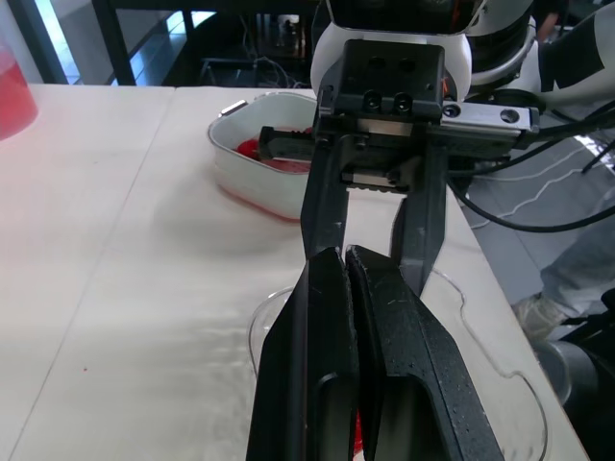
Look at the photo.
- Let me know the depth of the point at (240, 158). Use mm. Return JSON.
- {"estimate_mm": 381}
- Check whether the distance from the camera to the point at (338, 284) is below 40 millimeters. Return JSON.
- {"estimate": false}
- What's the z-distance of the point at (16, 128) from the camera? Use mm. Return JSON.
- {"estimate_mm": 519}
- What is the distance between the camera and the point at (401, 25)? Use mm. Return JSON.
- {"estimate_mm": 140}
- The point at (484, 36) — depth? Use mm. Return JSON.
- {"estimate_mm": 254}
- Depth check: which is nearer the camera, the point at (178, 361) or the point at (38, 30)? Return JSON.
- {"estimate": "point at (178, 361)"}
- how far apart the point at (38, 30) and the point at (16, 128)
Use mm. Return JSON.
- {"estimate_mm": 688}
